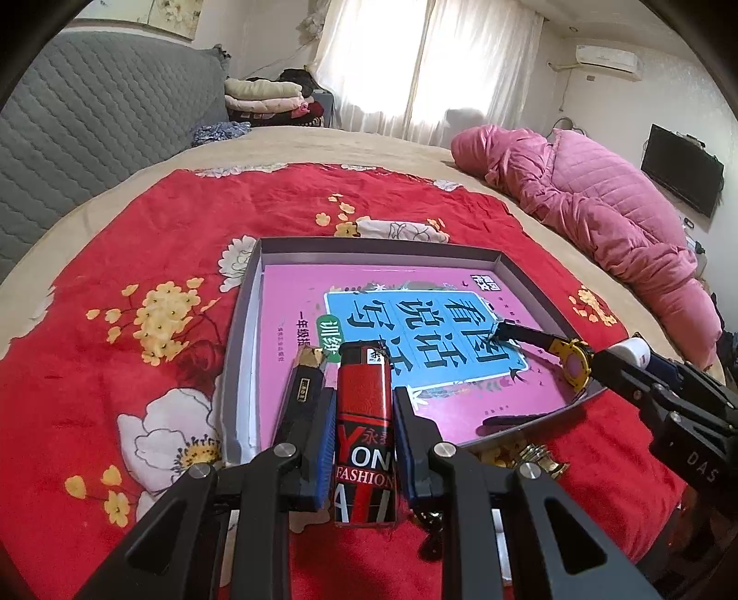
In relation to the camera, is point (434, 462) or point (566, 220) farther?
point (566, 220)

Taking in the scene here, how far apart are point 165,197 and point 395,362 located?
1.626ft

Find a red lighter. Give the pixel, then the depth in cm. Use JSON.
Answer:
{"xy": [364, 429], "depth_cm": 10.3}

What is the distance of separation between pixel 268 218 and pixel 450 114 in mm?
2856

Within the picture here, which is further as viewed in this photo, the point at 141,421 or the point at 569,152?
the point at 569,152

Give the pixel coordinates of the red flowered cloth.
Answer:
(115, 286)

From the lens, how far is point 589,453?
0.168 m

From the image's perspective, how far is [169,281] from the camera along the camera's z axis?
0.227 meters

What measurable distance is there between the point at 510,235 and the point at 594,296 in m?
0.202

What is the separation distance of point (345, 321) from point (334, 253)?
0.313 feet

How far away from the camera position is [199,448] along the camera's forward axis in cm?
13.1

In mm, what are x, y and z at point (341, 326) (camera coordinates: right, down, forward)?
(-20, 3, 231)

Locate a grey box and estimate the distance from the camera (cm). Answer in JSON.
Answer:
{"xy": [378, 244], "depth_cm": 30.1}

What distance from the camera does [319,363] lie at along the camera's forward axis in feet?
0.567

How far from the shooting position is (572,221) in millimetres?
607

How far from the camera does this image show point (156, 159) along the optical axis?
26.24 inches

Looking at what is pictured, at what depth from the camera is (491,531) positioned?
45 mm

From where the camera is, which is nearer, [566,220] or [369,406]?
[369,406]

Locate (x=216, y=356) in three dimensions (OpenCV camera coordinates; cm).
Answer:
(-10.9, 2.4, 18.4)

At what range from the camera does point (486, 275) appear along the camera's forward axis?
0.338 m
